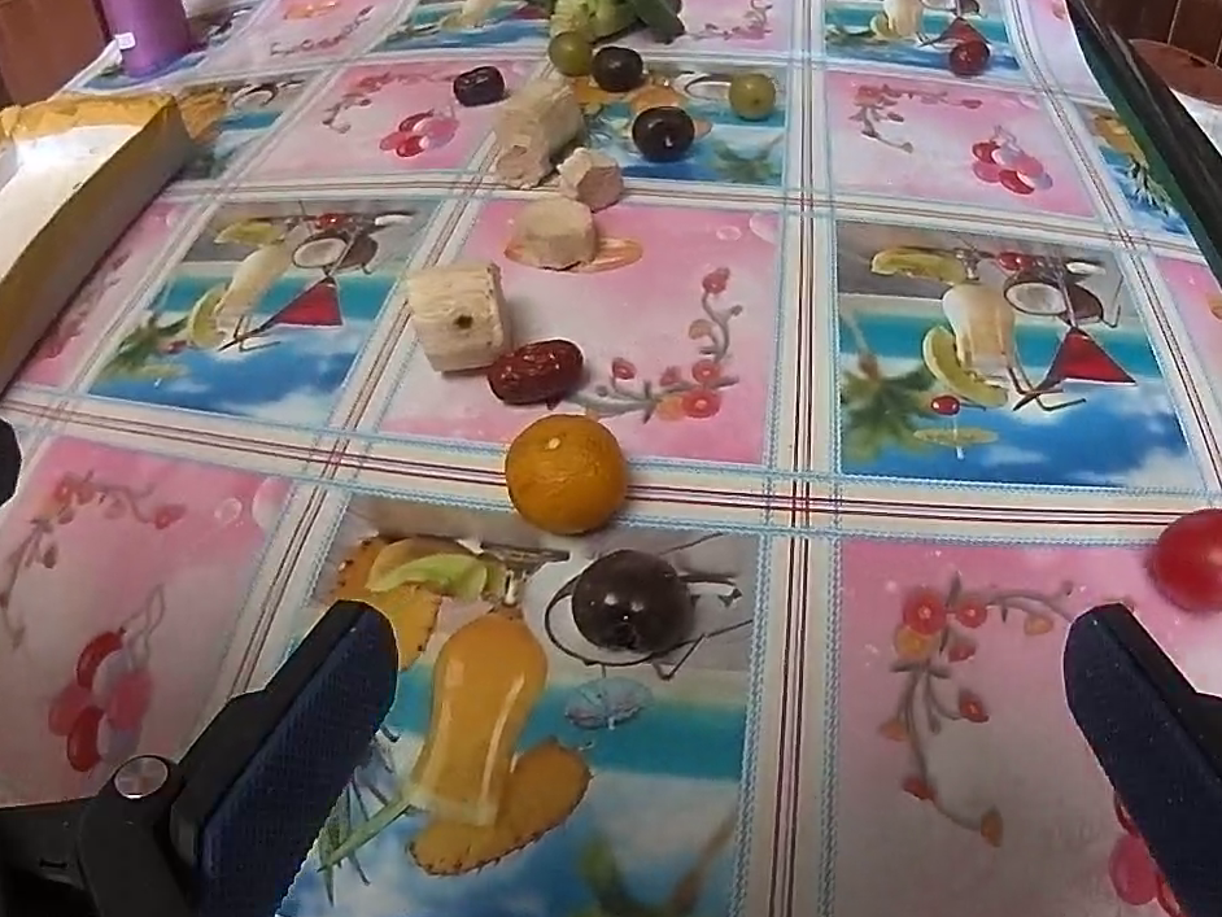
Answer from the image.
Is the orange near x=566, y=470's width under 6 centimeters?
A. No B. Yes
B

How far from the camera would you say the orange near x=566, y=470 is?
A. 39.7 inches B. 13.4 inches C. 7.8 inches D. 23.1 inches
C

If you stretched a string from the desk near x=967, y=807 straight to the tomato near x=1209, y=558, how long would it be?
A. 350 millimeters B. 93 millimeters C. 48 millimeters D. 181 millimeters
B

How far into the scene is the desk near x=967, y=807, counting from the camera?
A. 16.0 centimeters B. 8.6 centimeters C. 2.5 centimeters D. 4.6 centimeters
A

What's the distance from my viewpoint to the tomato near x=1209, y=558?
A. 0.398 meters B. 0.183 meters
B

